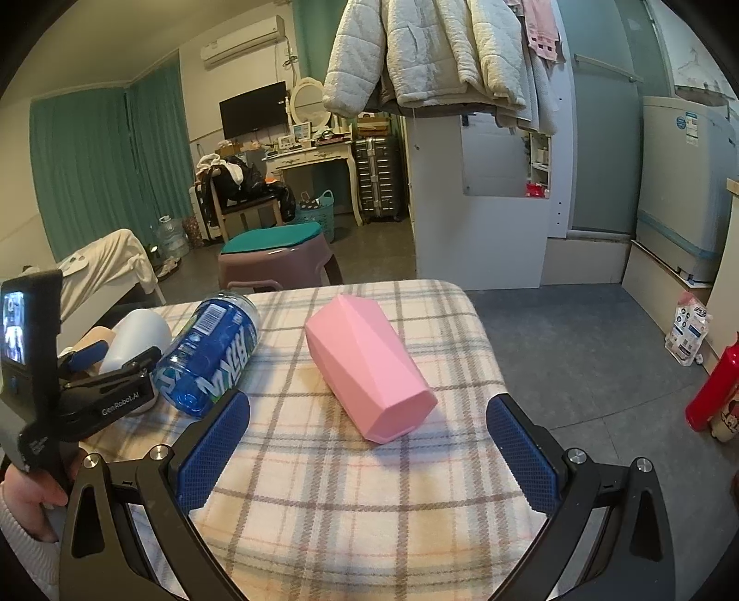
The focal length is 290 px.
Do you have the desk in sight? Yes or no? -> yes
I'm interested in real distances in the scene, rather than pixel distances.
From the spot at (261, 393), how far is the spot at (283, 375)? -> around 2.6 centimetres
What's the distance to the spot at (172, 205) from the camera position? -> around 271.4 centimetres
